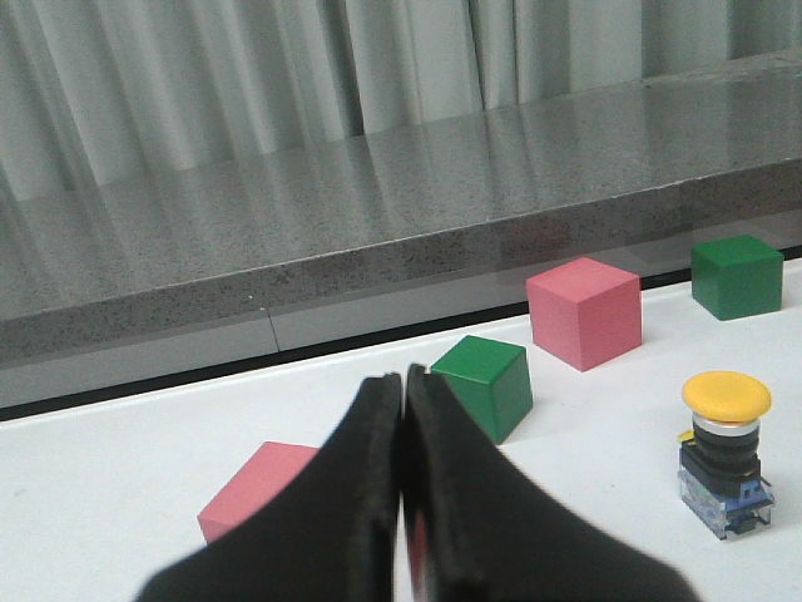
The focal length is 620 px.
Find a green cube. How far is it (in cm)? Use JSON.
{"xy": [485, 370], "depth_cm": 39.9}
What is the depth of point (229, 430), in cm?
47.3
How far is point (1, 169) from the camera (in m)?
1.03
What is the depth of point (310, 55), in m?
1.02
